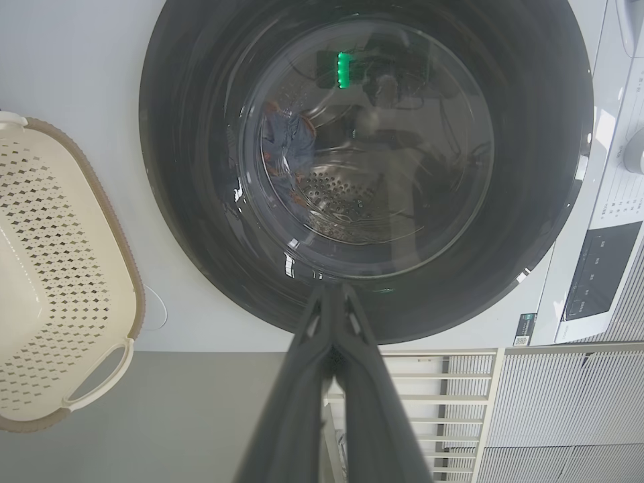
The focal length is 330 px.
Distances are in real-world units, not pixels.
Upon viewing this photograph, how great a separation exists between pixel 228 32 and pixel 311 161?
6.18 inches

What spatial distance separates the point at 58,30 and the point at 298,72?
0.264 m

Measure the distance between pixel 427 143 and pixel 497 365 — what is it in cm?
155.0

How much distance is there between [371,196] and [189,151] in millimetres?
222

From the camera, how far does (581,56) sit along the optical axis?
283 mm

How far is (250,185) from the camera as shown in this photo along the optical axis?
0.433 m

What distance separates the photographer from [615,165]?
0.363m

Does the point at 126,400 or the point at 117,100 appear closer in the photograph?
the point at 117,100

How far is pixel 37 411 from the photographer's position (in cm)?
33.5

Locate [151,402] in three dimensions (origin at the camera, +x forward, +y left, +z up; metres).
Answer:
(0.671, 0.348, -0.332)

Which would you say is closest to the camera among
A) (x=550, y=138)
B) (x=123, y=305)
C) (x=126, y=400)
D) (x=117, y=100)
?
(x=550, y=138)

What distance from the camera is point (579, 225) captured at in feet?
1.300

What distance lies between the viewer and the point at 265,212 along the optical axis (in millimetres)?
450

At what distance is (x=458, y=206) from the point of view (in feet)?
1.311

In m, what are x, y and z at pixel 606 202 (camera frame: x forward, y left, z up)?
(0.384, -0.356, 0.050)

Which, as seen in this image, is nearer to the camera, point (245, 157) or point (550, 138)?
point (550, 138)

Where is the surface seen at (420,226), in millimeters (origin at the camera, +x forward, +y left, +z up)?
(428, -131, 19)

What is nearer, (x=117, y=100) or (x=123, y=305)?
(x=117, y=100)

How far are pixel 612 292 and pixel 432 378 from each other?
1452 millimetres

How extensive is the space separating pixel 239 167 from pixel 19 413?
13.72 inches

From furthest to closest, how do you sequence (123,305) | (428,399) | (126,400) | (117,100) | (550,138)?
(428,399)
(126,400)
(123,305)
(117,100)
(550,138)

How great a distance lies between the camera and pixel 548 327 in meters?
0.467

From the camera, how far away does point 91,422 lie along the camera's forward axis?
0.528 m
